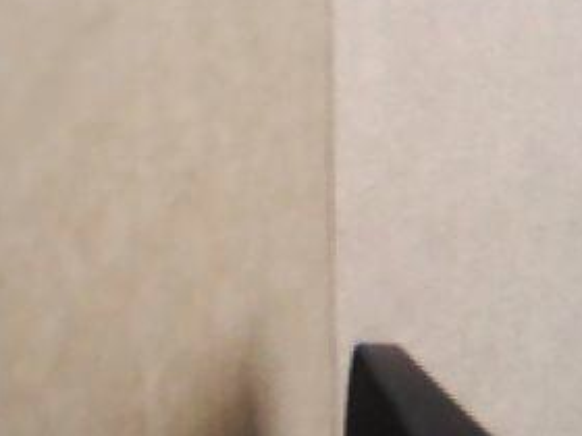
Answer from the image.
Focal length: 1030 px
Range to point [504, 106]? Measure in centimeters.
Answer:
The camera is 18.9 centimeters from point [504, 106].
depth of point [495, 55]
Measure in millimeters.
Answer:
I'd estimate 186 millimeters.
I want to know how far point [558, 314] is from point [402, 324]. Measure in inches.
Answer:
About 2.0 inches.
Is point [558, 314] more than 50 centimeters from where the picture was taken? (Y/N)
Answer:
N
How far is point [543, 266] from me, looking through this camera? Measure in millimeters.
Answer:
It's 204 millimeters away.
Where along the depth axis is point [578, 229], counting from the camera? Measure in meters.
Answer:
About 0.212 meters.
